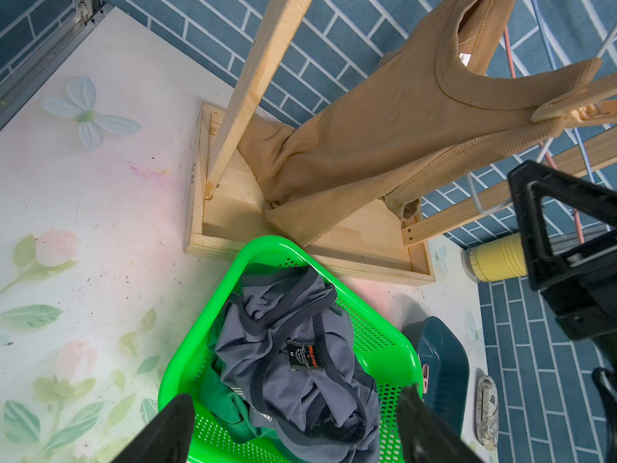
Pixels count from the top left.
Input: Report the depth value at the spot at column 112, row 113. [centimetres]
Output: 39.9 cm.
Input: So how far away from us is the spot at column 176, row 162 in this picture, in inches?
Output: 16.9 in.
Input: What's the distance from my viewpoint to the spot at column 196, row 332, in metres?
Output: 0.273 m.
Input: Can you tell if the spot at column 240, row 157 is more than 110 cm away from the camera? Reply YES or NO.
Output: NO.
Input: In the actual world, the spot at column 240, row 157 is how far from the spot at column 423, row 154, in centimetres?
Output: 33.0 cm.
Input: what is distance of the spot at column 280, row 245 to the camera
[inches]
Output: 14.6 in.
